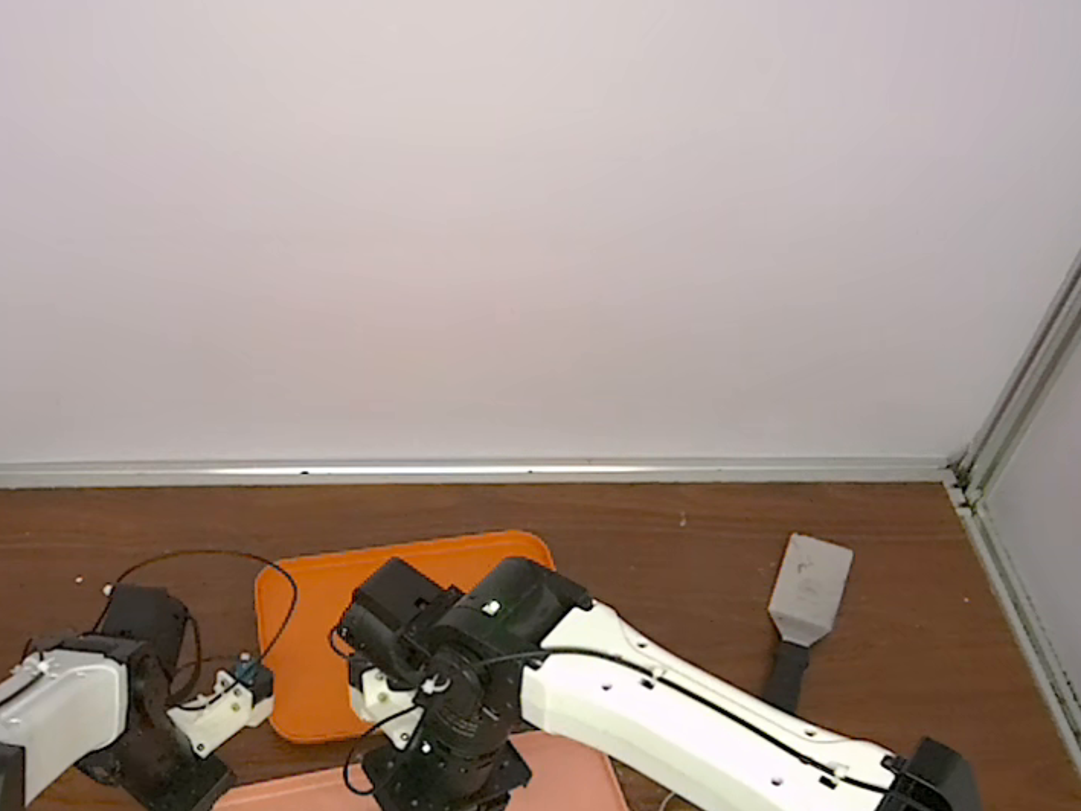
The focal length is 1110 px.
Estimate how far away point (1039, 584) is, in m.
1.184
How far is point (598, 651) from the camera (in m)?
0.578
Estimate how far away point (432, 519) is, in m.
1.209
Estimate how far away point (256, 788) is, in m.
0.959
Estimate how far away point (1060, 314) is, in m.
1.081
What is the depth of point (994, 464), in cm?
122.8
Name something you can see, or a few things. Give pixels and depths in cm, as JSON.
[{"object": "black handled metal spatula", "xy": [804, 604], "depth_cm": 112.4}]
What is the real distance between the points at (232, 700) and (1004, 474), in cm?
90.5
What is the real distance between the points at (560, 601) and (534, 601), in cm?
1.4
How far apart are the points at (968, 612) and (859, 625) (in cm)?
12.2
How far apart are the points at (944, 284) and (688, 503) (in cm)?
32.6
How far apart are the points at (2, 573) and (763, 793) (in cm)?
87.9
